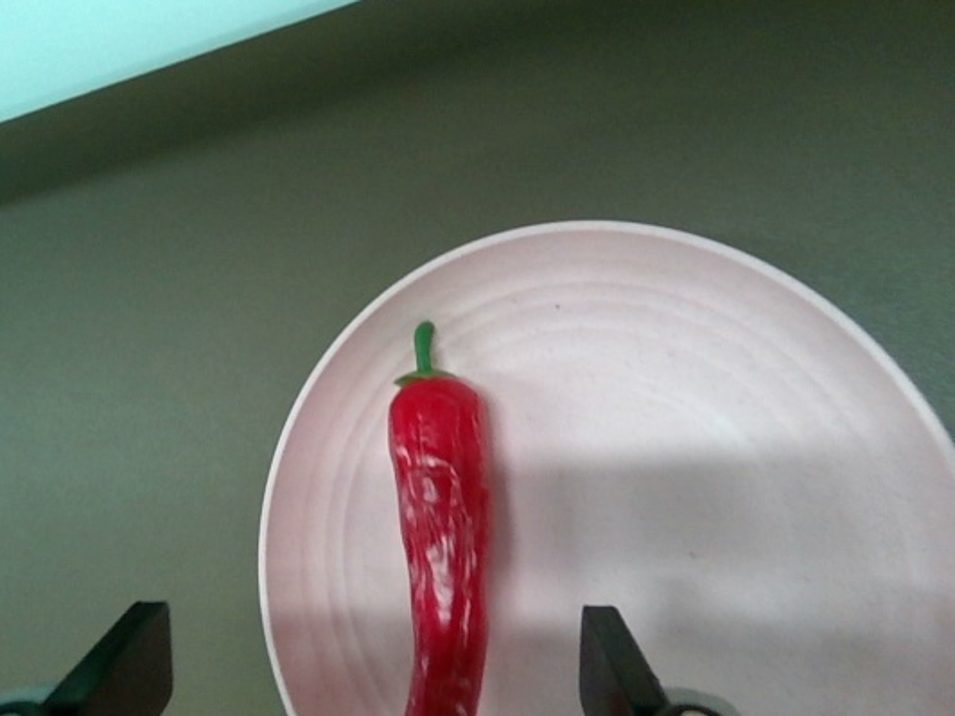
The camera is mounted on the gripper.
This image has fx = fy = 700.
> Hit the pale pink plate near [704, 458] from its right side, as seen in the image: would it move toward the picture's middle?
yes
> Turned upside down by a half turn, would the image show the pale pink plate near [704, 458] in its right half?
no
